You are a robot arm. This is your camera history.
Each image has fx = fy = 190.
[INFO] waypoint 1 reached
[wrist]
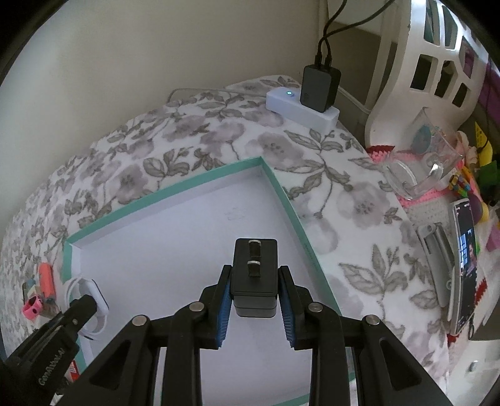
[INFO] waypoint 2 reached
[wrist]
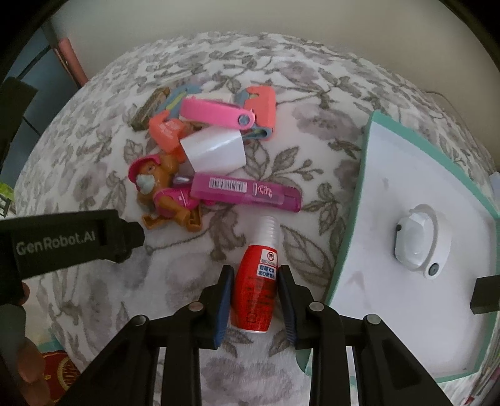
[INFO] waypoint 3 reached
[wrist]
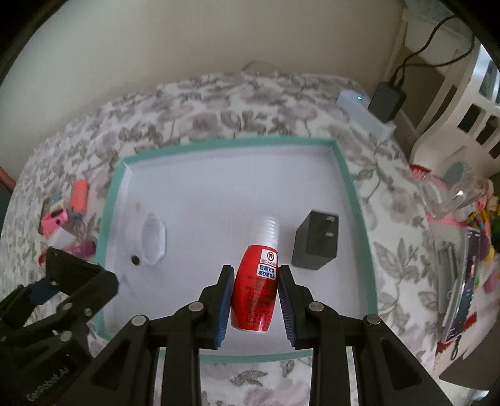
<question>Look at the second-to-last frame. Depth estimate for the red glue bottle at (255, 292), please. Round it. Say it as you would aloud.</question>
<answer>ten centimetres</answer>
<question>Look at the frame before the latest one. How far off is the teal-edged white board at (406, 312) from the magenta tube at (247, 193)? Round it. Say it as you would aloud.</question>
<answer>seventeen centimetres</answer>
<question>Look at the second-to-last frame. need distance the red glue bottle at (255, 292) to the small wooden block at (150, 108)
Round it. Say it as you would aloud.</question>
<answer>twenty-four centimetres</answer>
